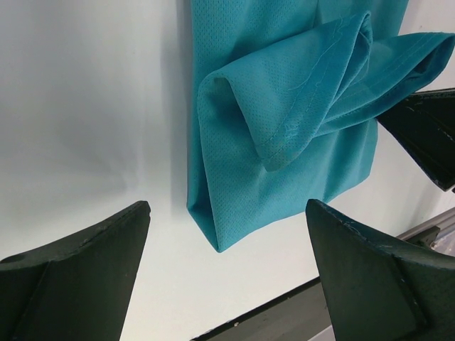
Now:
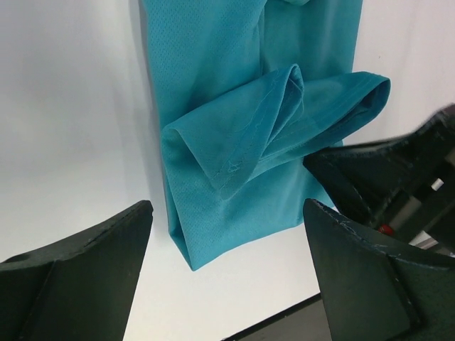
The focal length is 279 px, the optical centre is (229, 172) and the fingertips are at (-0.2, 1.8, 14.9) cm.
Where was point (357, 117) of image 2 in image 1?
[407, 83]
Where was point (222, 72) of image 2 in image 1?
[275, 13]
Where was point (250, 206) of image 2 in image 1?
[285, 181]
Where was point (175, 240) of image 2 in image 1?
[195, 216]
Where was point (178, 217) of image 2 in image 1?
[206, 190]
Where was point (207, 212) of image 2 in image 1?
[243, 185]
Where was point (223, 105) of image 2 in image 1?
[277, 55]
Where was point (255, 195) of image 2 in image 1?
[290, 170]
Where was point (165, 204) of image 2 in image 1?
[186, 174]
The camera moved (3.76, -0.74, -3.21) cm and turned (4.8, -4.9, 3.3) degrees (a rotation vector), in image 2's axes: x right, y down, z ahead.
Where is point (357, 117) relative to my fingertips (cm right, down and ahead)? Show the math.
In image 1: (407, 83)
Lens distortion: small
Without the rotation = (407, 83) rotated by (-4.8, 4.9, -3.3) degrees = (432, 93)
Parallax in x = 432 − 357 = 75 px
Pixels from centre = 432 − 229 = 203 px
Depth = (focal length × move right − pixels from centre × move ahead) ÷ parallax = (279 × 3.76 − 203 × (-3.21)) ÷ 75 = (1049.04 − (-651.63)) ÷ 75 = 1700.67 ÷ 75 = 22.7 cm
Right of the camera = (x − centre x) × depth ÷ focal length = (357 − 229) × 22.7 ÷ 279 = 10.4 cm
Down from the camera = (y − centre y) × depth ÷ focal length = (117 − 172) × 22.7 ÷ 279 = -4.5 cm
Offset = (right, down, depth) − fingertips = (10.4, -4.5, 22.7) − (-0.2, 1.8, 14.9) = (10.6, -6.3, 7.8) cm
Would the fingertips close on that exact spot? no
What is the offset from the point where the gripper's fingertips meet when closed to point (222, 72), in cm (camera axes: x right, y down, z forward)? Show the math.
In image 1: (275, 13)
Lens distortion: small
Without the rotation = (275, 13) rotated by (-4.8, 4.9, -3.3) degrees = (289, 37)
Parallax in x = 289 − 222 = 67 px
Pixels from centre = 289 − 229 = 60 px
Depth = (focal length × move right − pixels from centre × move ahead) ÷ parallax = (279 × 3.76 − 60 × (-3.21)) ÷ 67 = (1049.04 − (-192.6)) ÷ 67 = 1241.64 ÷ 67 = 18.5 cm
Right of the camera = (x − centre x) × depth ÷ focal length = (222 − 229) × 18.5 ÷ 279 = -0.5 cm
Down from the camera = (y − centre y) × depth ÷ focal length = (72 − 172) × 18.5 ÷ 279 = -6.6 cm
Offset = (right, down, depth) − fingertips = (-0.5, -6.6, 18.5) − (-0.2, 1.8, 14.9) = (-0.3, -8.4, 3.6) cm
Would the fingertips close on that exact spot? no
